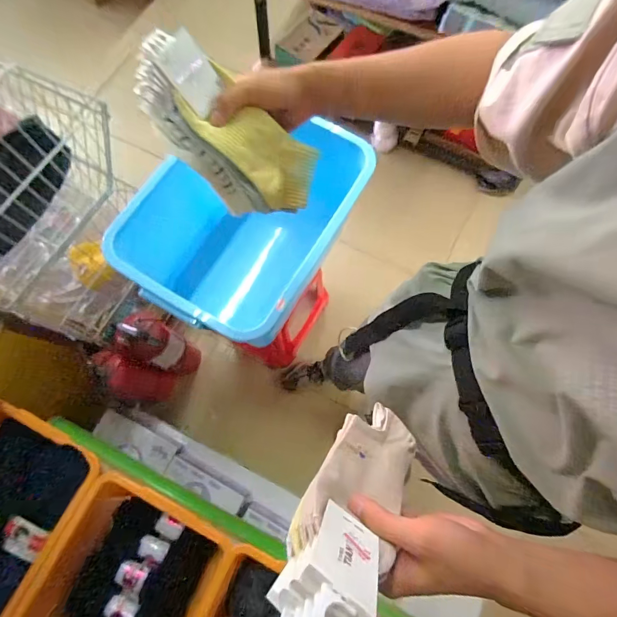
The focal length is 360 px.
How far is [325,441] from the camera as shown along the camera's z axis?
1789 millimetres

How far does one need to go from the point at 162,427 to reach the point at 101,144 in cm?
82.6

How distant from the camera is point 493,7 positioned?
3.300 ft

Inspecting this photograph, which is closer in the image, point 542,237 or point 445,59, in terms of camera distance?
point 542,237

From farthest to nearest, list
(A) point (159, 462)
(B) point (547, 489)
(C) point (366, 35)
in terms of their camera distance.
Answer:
1. (C) point (366, 35)
2. (A) point (159, 462)
3. (B) point (547, 489)

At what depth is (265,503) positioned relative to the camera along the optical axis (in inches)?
42.13

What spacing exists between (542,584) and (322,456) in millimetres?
1661

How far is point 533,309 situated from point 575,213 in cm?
8.7

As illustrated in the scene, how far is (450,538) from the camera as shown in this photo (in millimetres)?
263

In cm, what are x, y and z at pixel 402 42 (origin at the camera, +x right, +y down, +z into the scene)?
(36.4, -103.1, 138.9)

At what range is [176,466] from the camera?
102.6cm

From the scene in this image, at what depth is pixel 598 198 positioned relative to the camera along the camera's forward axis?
0.215 meters

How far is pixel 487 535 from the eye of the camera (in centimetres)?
28.5

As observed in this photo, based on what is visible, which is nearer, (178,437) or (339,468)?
(339,468)

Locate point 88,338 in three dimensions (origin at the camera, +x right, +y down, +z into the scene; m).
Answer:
(-0.577, 0.079, 0.940)

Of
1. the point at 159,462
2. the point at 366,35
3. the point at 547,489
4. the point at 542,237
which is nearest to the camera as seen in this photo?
the point at 542,237

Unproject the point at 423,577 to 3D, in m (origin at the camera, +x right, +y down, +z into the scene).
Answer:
(0.085, 0.200, 0.267)

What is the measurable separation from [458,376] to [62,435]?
716mm

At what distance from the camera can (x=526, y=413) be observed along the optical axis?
312mm

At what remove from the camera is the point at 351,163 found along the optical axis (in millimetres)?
1141

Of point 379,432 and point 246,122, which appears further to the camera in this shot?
point 246,122

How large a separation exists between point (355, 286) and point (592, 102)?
51.59 inches

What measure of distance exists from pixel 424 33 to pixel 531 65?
1.115m
